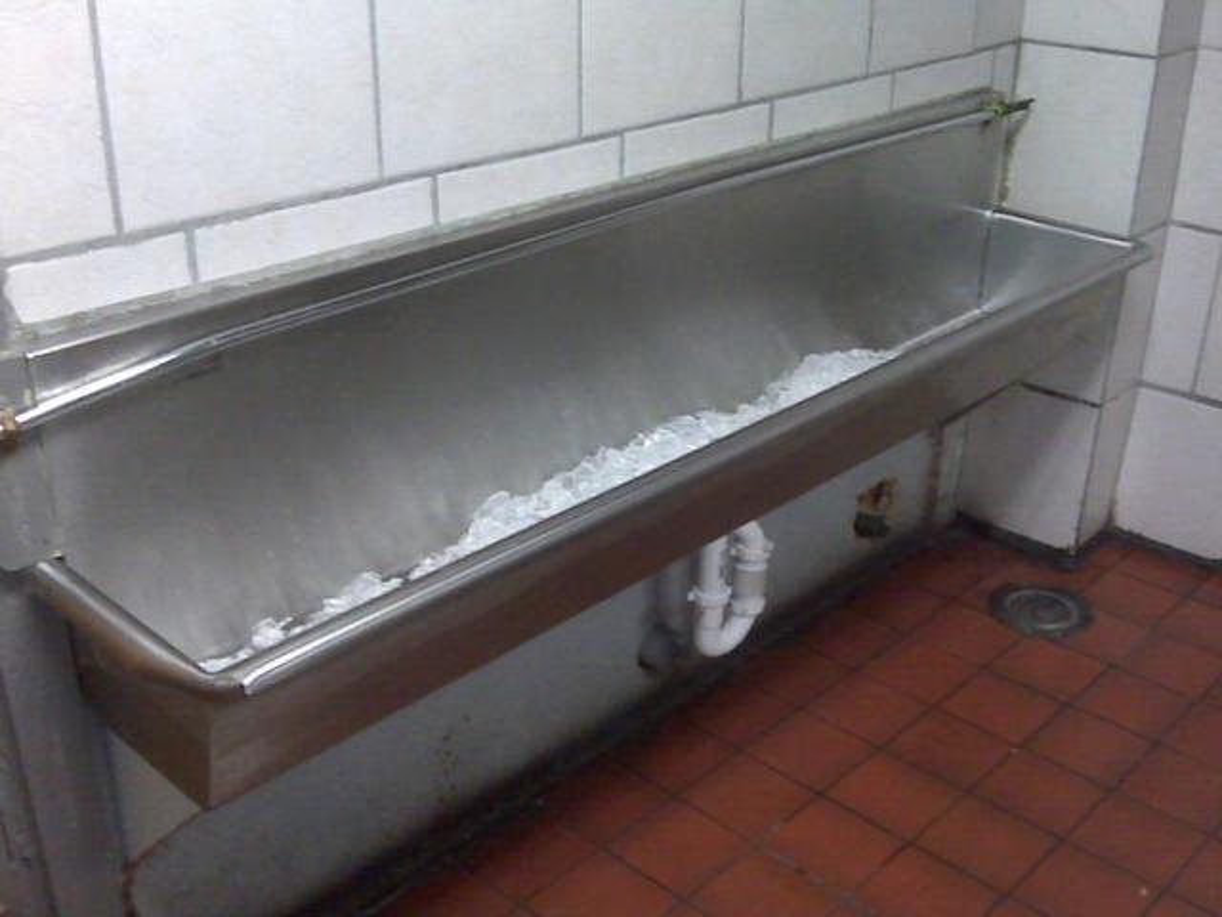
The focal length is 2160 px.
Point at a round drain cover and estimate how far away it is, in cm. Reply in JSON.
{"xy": [1039, 610], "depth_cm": 340.3}
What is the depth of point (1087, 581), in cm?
348.7
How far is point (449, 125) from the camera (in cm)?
254.1
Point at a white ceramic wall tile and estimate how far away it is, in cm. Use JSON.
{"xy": [312, 230], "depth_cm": 244.8}
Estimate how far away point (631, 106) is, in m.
2.719
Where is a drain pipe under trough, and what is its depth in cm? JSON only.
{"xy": [734, 595], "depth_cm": 303.2}
